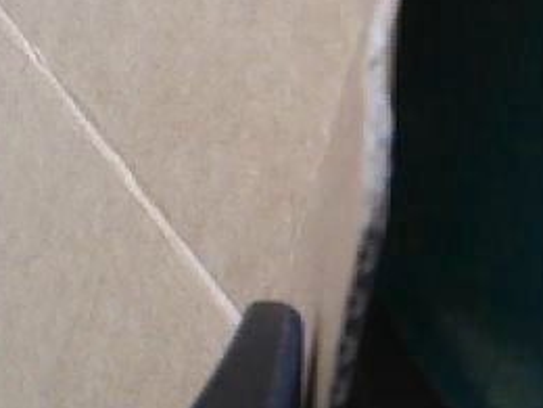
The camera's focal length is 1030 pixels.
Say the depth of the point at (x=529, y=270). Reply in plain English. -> The point at (x=529, y=270) appears at a camera distance of 0.178 meters.
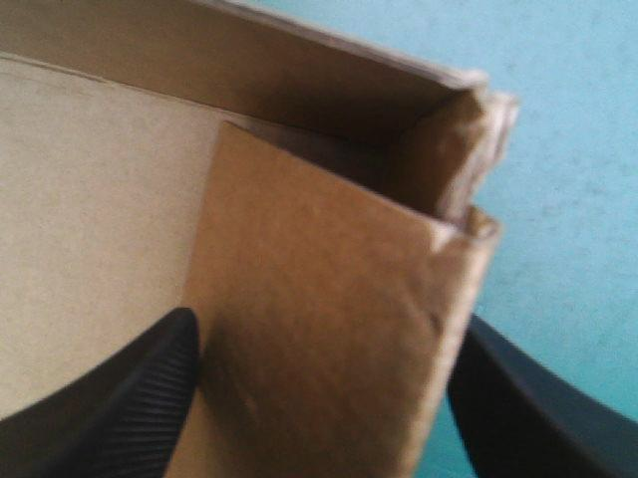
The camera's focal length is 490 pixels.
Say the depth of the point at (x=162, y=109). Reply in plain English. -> The point at (x=162, y=109) appears at a camera distance of 0.162 meters.
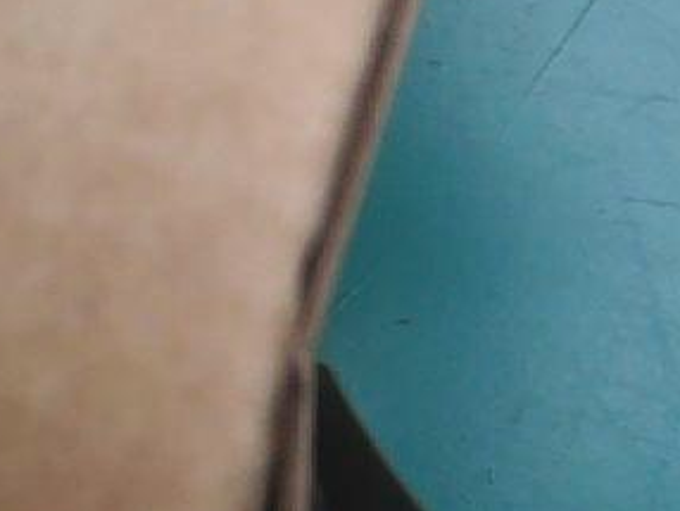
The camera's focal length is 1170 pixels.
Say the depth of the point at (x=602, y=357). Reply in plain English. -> The point at (x=602, y=357) appears at a camera distance of 0.245 meters.
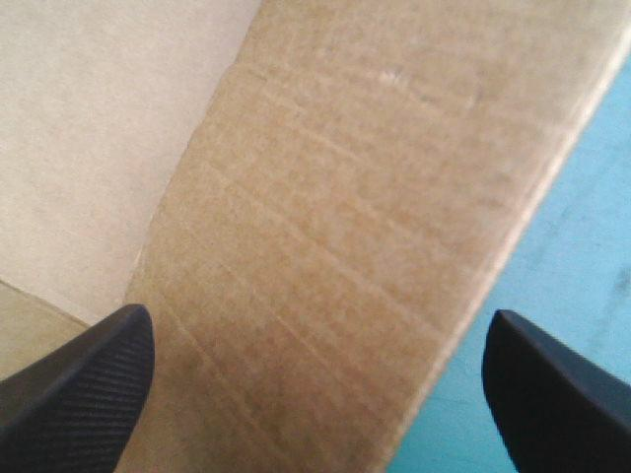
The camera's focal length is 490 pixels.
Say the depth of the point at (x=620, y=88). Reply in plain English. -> The point at (x=620, y=88) appears at a camera distance of 0.176 meters.
